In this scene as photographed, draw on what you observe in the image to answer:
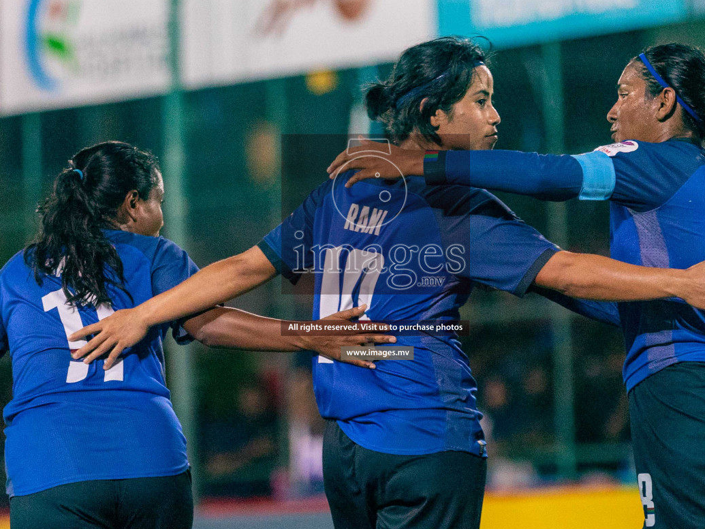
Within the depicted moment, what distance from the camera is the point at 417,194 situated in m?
7.10

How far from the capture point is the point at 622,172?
7021 millimetres

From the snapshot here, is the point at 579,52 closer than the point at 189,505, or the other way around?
the point at 189,505

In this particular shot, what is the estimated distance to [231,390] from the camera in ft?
103

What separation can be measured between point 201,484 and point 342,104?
234 inches

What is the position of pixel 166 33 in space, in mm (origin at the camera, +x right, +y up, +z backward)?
(-2327, 2894, -28816)

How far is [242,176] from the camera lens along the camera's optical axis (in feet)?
121

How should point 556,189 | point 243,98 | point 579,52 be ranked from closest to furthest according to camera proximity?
point 556,189
point 579,52
point 243,98

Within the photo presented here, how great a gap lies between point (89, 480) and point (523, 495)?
6.83 m

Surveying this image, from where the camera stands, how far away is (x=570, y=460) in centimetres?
2375

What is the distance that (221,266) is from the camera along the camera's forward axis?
771 cm

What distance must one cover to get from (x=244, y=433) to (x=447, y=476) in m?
19.9

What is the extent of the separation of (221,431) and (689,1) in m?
7.79

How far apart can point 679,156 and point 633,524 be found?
621 centimetres

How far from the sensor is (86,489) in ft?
23.9

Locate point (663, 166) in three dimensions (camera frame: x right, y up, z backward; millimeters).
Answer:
(964, 303, -7133)

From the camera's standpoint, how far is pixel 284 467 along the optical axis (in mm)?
26027

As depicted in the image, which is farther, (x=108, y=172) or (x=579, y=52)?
(x=579, y=52)

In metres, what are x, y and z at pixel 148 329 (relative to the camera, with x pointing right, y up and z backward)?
(-0.67, -0.21, -7.58)

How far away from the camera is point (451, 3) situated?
84.1ft

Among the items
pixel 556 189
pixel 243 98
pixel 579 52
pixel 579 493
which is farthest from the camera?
pixel 243 98

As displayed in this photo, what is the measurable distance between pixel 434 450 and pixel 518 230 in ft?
2.33

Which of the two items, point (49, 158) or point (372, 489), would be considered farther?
point (49, 158)
